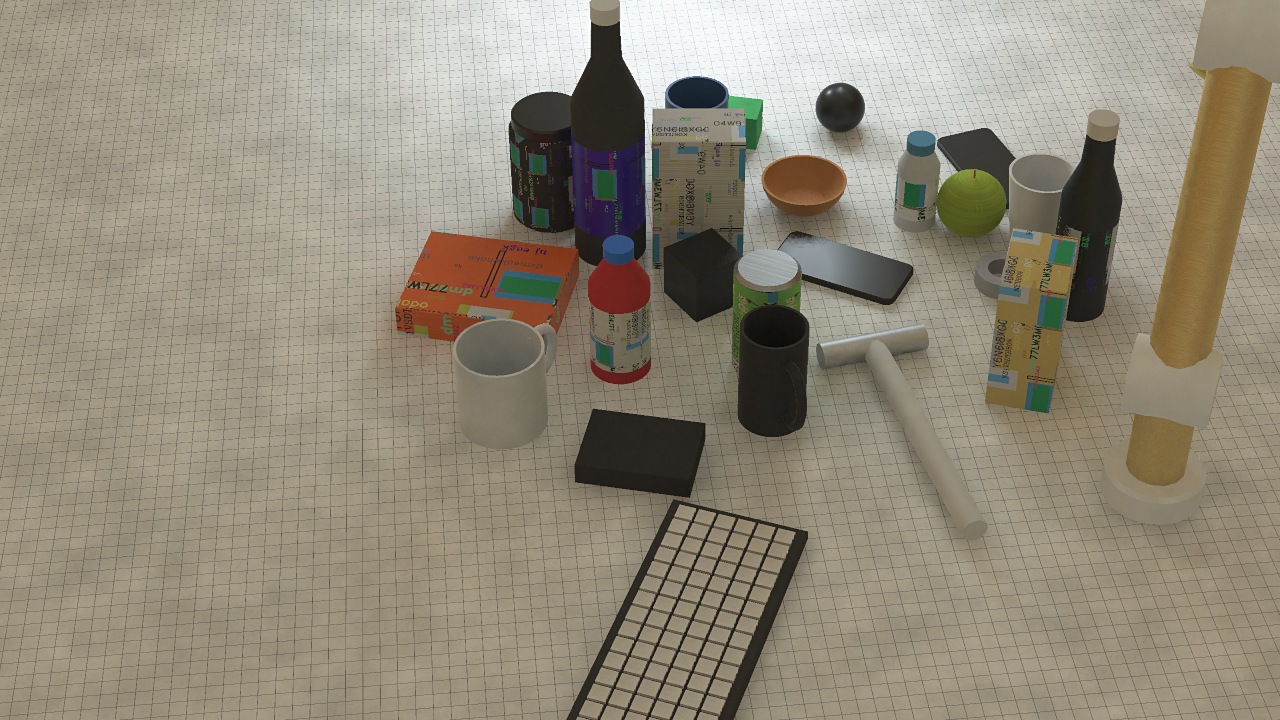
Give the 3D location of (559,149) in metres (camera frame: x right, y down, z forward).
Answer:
(-0.084, -0.220, 2.250)

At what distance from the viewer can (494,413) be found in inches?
80.22

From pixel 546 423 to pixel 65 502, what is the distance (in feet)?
1.508

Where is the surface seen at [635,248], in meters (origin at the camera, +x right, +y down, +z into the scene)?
(-0.005, -0.118, 2.277)

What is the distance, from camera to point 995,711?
1.816 m

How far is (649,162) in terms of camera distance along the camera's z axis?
7.955 ft

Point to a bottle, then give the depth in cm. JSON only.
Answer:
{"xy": [607, 143], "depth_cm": 217.5}

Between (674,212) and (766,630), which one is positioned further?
(674,212)

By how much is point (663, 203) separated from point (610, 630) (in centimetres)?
53.0

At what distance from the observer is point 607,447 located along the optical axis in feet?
6.670

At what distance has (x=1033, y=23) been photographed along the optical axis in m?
2.639

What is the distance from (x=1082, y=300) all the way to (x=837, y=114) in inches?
15.60

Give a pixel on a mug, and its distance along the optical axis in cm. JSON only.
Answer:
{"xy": [773, 370], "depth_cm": 202.2}

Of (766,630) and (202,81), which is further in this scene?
(202,81)

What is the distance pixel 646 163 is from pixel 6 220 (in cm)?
70.7

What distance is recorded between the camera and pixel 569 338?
7.193 ft

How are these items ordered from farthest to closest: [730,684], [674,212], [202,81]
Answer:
[202,81] > [674,212] > [730,684]

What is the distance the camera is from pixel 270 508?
2.010m

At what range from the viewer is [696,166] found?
2.189m
